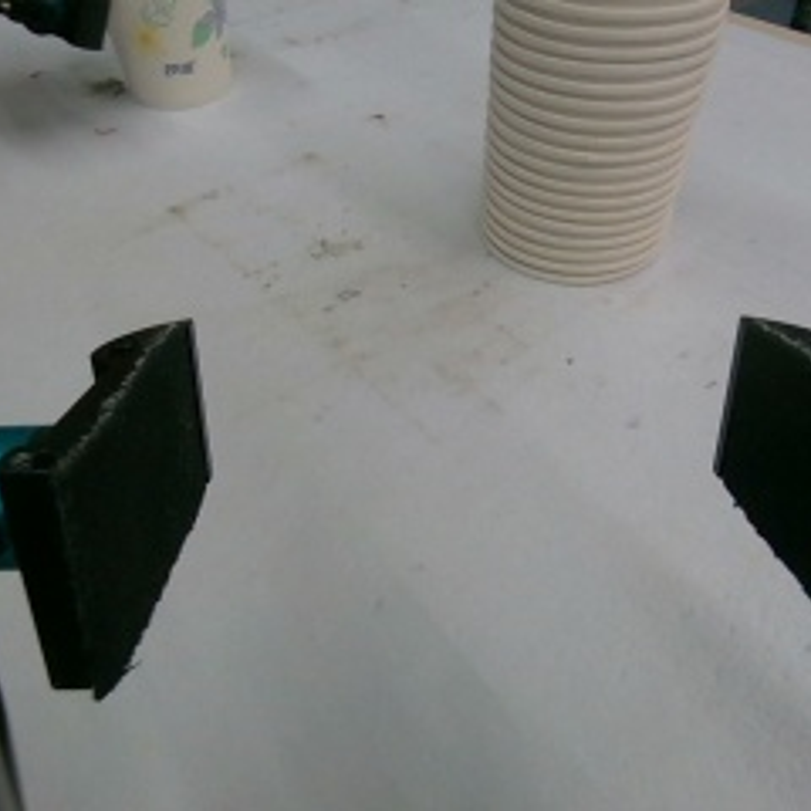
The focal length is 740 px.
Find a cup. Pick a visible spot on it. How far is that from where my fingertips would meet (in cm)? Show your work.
Where the fingertips would meet: pixel (463, 447), depth ≈ 11.2 cm
Cup: pixel (160, 52), depth ≈ 35.9 cm
Ahead = object depth − fingertip depth = 35.9 − 11.2 = 24.7 cm
Right of the fingertips ≈ -12.9 cm
Down from the fingertips ≈ -18.0 cm
Distance = √(ahead² + right² + down²) = √(24.7² + (-12.9)² + (-18.0)²) = 33.2 cm
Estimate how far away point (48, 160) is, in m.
0.344
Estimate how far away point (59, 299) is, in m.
0.270
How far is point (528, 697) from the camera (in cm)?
16.4
